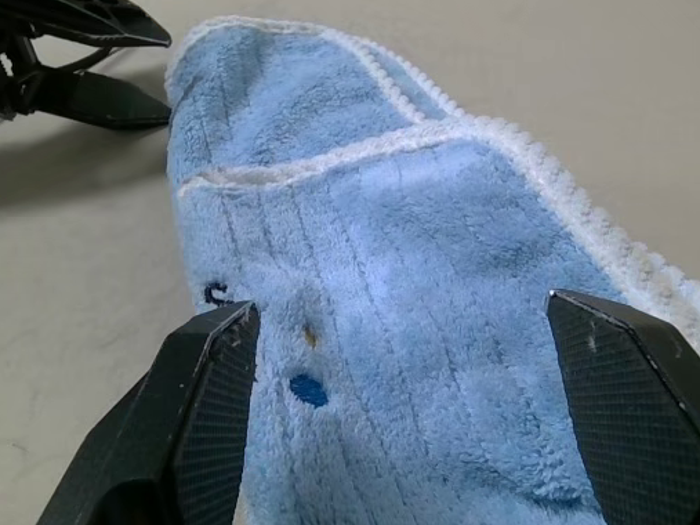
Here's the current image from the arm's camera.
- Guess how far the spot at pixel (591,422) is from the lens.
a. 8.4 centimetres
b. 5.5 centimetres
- a. 8.4 centimetres
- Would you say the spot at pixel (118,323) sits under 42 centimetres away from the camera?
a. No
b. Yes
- b. Yes
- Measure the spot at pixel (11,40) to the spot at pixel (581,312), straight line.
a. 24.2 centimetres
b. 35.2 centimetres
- a. 24.2 centimetres
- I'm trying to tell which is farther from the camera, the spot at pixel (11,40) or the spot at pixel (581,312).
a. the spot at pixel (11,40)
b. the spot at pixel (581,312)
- a. the spot at pixel (11,40)
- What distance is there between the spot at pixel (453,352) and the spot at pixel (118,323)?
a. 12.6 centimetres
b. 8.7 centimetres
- a. 12.6 centimetres
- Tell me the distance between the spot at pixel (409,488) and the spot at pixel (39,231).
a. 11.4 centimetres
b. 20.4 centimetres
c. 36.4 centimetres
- b. 20.4 centimetres
